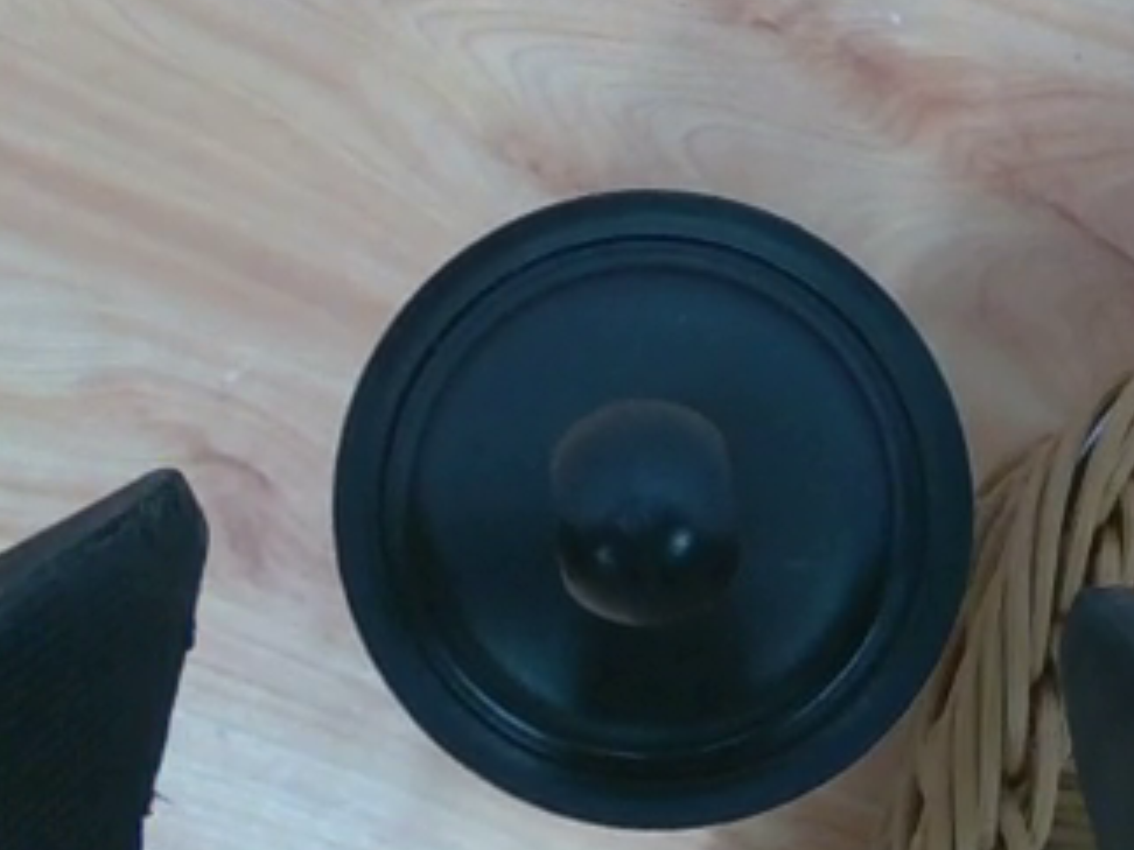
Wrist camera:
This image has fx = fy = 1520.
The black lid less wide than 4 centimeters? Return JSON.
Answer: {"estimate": false}
